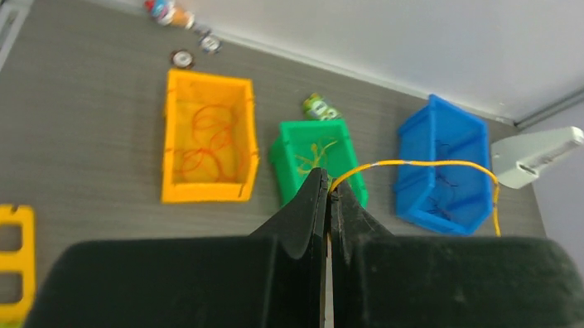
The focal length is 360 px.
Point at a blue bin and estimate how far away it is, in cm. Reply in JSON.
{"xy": [445, 193], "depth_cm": 75.5}
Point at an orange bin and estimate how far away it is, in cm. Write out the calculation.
Position in the image: (210, 156)
Edge pixels: (209, 200), (215, 75)
Size in the image = sqrt((215 - 209)^2 + (200 - 75)^2) = 125 px
True size: about 18.3 cm
Depth = focal length * true size / size in the image = 360 * 18.3 / 125 = 52.7 cm
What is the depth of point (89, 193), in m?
0.463
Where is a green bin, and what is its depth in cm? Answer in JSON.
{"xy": [313, 145], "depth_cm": 62.9}
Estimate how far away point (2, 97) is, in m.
0.459
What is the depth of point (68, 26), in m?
0.536
